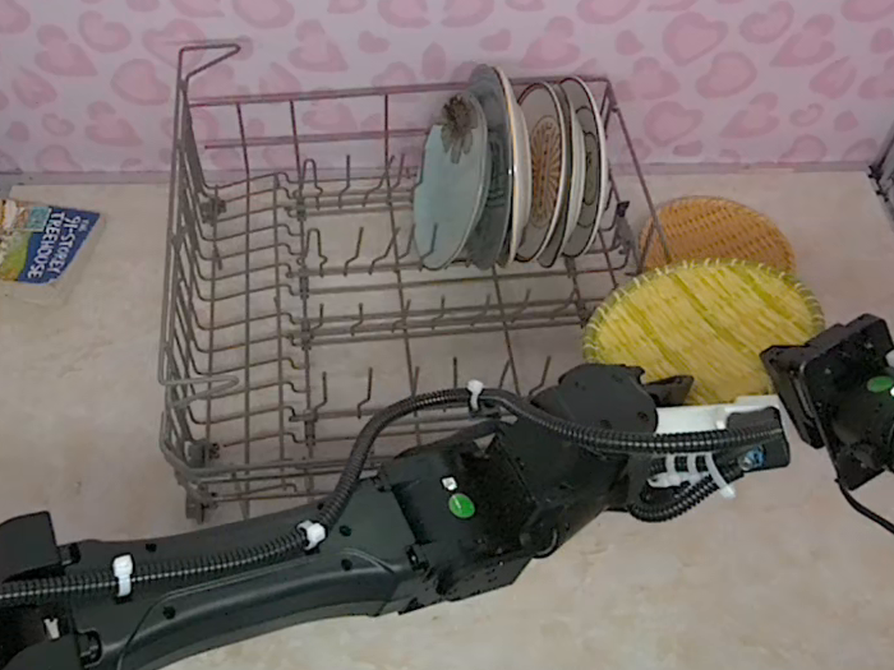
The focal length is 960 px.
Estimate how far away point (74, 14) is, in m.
1.077
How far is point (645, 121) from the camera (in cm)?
121.6
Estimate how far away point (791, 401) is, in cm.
62.2
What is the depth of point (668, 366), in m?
0.738
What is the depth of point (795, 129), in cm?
121.8
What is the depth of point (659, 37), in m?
1.114
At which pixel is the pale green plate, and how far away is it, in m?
(452, 169), 1.079 m
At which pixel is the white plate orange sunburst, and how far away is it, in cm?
(551, 158), 96.6 cm
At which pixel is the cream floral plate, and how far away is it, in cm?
(579, 102), 97.8 cm
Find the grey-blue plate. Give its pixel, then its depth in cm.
(492, 83), 95.7 cm
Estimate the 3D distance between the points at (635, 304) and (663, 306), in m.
0.023
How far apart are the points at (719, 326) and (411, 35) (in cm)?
52.2
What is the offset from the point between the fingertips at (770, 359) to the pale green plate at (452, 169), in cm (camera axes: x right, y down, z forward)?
-20.7, -17.4, 37.7
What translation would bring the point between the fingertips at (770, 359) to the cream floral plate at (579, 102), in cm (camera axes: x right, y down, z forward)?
-8.5, -23.3, 27.6
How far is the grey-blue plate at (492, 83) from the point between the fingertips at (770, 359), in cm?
39.8
